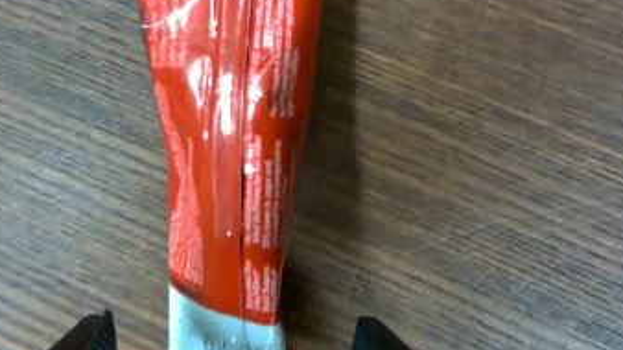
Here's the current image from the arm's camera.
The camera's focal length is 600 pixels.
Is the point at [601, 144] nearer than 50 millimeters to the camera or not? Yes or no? no
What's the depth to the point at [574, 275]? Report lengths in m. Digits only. 0.108
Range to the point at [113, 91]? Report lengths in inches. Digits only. 4.3
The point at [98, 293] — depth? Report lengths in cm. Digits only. 12.7
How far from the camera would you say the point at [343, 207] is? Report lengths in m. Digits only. 0.111
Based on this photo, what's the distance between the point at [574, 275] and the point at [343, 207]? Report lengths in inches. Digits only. 1.6
